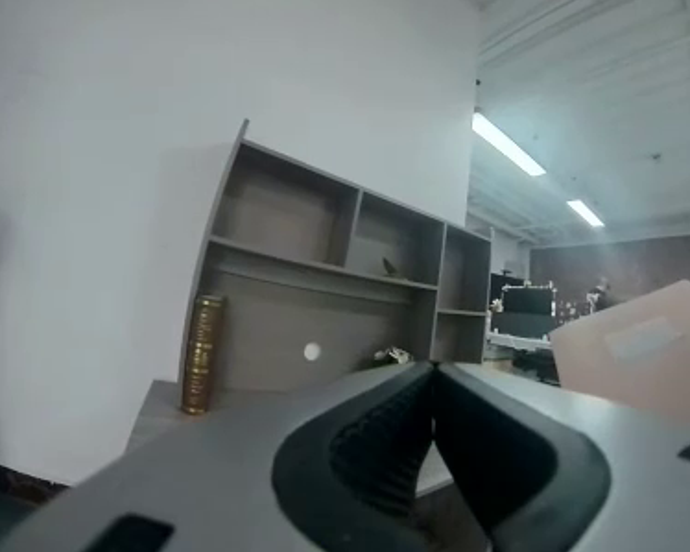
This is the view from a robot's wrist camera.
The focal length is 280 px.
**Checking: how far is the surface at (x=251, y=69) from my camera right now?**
It's about 68 centimetres away.

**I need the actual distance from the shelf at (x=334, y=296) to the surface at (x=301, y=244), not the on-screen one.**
About 17 centimetres apart.

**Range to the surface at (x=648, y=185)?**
About 215 centimetres.

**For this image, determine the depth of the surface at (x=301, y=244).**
Around 77 centimetres.

